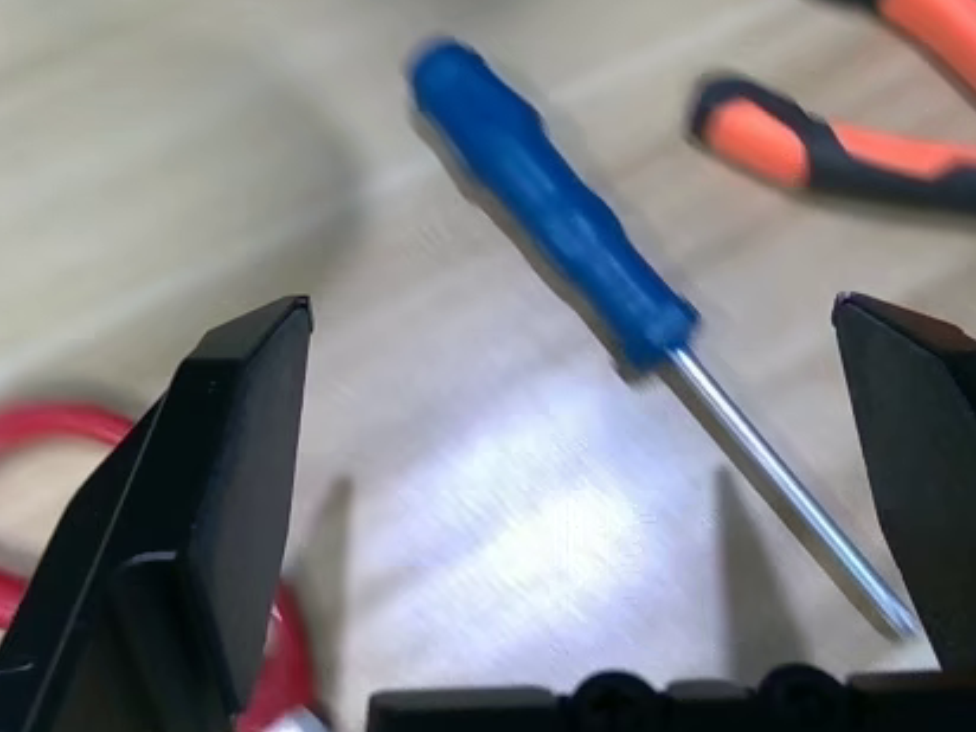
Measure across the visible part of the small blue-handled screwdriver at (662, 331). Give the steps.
Physical span: about 15.8 cm
Endpoints: (423, 50), (916, 629)
Span in the image = sqrt((916 - 423)^2 + (629 - 50)^2) = 760 px
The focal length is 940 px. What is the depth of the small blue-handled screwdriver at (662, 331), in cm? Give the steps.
Depth = focal length * physical span / span in the image = 940 * 15.8 / 760 = 19.5 cm
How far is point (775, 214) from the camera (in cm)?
21.5
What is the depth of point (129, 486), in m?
0.086
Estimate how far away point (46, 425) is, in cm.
18.0
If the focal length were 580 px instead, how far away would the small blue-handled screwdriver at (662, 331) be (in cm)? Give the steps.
Depth = focal length * physical span / span in the image = 580 * 15.8 / 760 = 12.1 cm
